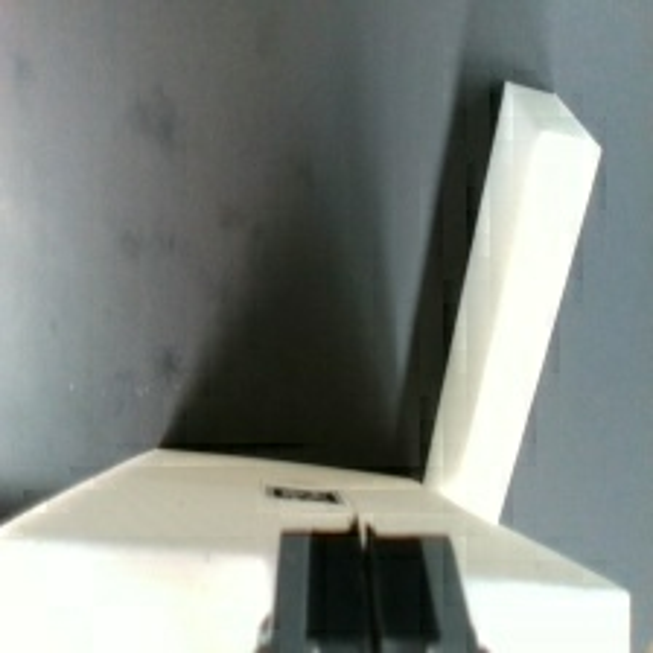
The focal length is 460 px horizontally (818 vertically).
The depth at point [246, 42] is 15.7 cm.
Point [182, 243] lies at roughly 17.7 cm from the camera.
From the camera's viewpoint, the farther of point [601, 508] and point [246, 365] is point [601, 508].
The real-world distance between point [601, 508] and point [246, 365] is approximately 18.8 cm.
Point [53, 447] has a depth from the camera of 20.1 cm.
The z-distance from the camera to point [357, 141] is 17.0 cm.
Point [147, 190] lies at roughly 16.9 cm from the camera.
